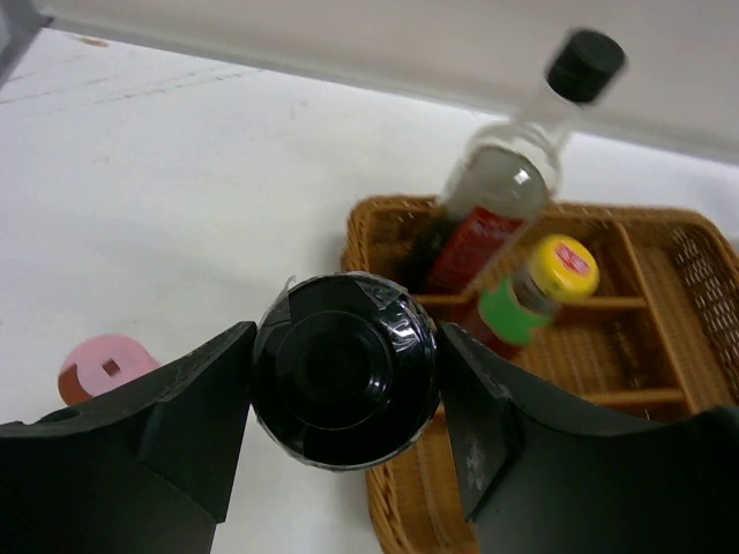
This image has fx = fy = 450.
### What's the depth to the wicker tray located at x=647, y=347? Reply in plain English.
Approximately 401 mm.

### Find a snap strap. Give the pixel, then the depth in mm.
I don't see the snap strap anywhere in the frame.

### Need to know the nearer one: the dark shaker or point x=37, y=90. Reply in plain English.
It looks like the dark shaker is nearer.

